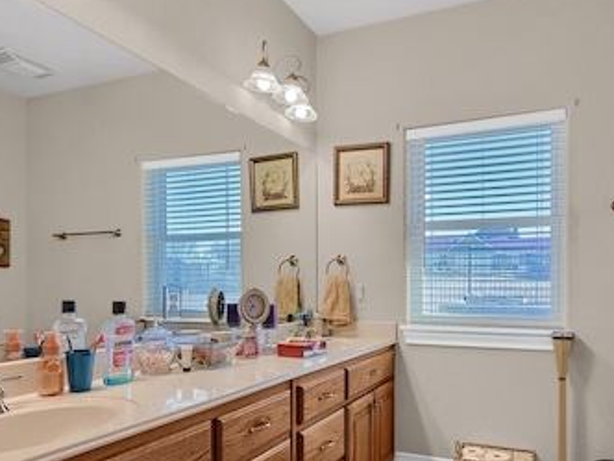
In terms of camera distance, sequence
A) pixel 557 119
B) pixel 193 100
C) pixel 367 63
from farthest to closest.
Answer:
1. pixel 367 63
2. pixel 557 119
3. pixel 193 100

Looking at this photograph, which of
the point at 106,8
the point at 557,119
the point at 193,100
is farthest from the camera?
the point at 557,119

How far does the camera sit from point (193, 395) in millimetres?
1457

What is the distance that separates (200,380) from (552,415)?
1.98 m

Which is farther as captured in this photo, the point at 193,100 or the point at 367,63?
the point at 367,63

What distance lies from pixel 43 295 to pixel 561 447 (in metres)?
2.48

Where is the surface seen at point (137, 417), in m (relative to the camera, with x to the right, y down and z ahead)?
(-0.42, 0.47, 1.21)

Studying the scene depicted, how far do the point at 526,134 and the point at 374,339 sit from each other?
1.49 metres

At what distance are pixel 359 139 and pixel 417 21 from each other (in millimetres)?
779

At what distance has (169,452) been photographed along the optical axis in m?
1.25

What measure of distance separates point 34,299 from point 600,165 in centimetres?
267

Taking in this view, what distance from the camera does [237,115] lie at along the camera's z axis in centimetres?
257

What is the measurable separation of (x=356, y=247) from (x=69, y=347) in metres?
1.85

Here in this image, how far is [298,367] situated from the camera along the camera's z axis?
194cm

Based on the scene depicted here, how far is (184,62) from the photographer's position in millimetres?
2243

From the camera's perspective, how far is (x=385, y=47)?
3.20 meters

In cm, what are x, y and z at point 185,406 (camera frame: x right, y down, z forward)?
(-33, 49, 132)

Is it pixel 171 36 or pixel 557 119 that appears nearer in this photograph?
pixel 171 36

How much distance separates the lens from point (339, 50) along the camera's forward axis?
3.34m

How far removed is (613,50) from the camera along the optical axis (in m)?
2.60

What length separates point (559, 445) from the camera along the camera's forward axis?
7.72ft

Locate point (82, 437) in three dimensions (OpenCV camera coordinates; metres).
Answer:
(-0.49, 0.46, 1.06)

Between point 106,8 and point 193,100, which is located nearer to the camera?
point 106,8
